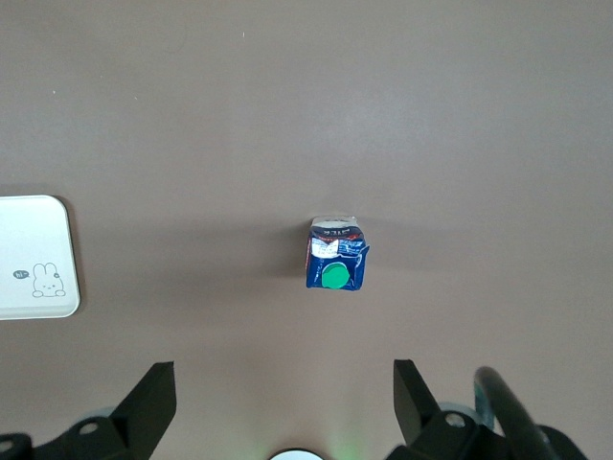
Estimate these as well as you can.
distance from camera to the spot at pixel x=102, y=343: 68.4 cm
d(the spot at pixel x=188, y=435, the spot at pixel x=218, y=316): 25.9 cm
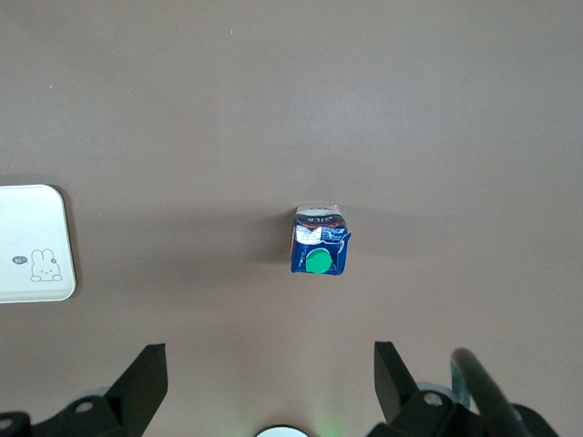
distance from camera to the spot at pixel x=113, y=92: 60.2 cm
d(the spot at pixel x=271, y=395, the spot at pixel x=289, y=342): 12.4 cm
